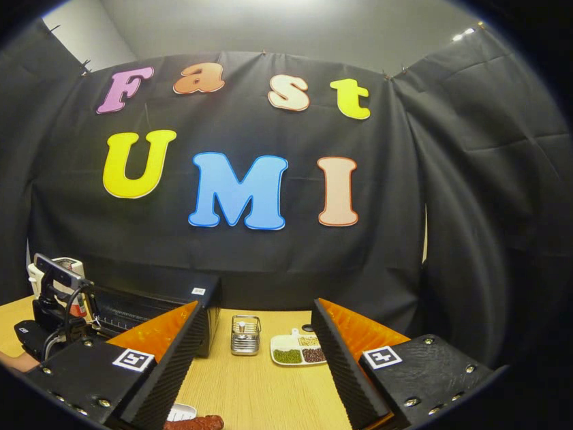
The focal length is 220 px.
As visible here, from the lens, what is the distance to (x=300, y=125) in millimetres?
821

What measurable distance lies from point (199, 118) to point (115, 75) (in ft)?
2.160

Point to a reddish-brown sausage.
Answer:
(193, 428)

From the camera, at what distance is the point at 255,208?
2.501ft

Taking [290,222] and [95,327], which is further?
[290,222]

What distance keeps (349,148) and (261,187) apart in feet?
1.365

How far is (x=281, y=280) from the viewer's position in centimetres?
76.0

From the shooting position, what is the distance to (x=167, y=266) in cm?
69.0

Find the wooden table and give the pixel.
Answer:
(261,393)

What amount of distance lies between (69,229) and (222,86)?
97.2 centimetres

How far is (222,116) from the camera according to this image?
765mm

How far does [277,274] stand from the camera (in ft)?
2.492

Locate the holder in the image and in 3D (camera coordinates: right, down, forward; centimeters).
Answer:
(245, 335), at (-9.4, 35.7, 48.4)

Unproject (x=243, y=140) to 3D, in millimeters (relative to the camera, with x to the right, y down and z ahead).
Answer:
(-156, -319, 773)

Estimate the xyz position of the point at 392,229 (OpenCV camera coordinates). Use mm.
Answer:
(440, 67, 832)

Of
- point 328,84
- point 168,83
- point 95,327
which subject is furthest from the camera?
point 328,84

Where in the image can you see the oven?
[157,307]

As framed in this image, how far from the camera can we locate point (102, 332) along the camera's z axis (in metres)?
0.339

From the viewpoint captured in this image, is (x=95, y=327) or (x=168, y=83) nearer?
(x=95, y=327)

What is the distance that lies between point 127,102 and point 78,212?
612 mm

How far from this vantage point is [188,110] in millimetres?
739
